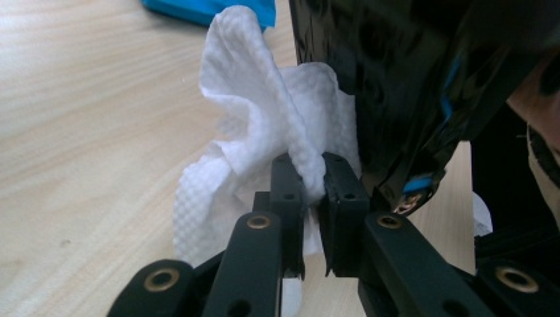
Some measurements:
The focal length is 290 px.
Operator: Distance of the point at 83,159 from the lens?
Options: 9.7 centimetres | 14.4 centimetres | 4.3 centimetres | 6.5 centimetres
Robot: 14.4 centimetres
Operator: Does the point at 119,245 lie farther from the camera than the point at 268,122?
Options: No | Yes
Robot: Yes
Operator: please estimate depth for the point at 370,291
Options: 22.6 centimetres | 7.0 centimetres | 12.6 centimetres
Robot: 7.0 centimetres
